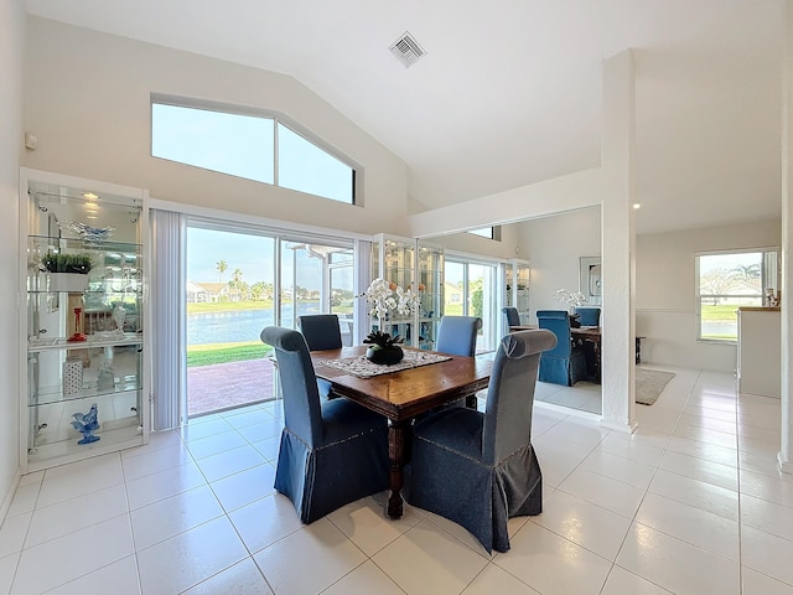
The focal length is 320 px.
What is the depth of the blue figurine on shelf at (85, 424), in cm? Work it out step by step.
Edge pixels: (93, 403), (93, 443)
Real size ~ 31.8 cm
Size in the image = 443 - 403 = 40 px
Distance = focal length * real size / size in the image = 320 * 31.8 / 40 = 254.4 cm
